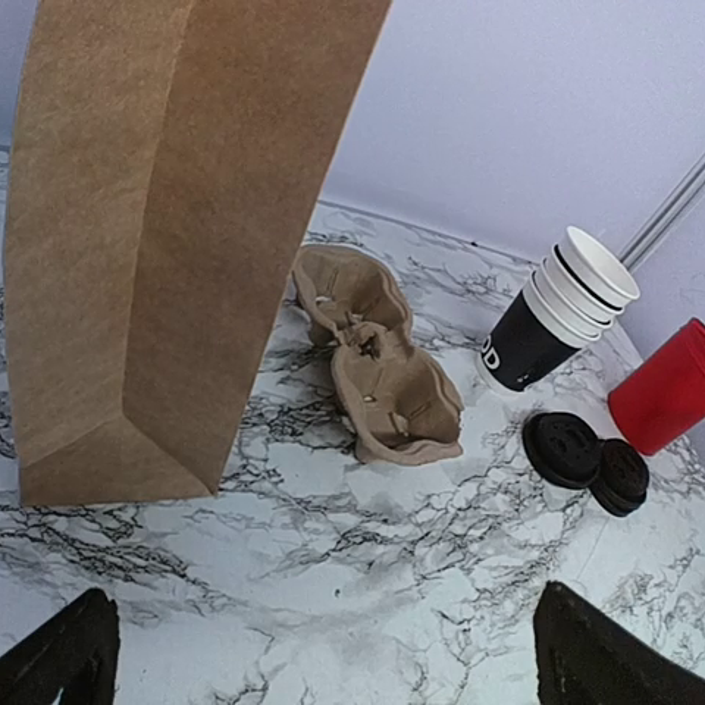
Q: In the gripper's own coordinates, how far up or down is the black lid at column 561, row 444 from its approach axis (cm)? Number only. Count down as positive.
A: 16.1
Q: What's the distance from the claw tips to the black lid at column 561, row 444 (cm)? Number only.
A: 40.5
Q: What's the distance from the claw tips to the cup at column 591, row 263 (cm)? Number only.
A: 37.4
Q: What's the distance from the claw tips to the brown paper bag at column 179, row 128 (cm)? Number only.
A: 14.2
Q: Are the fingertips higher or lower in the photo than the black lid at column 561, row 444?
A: lower
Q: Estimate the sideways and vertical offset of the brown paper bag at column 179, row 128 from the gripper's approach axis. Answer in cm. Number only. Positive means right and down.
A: [-4.5, -9.5]
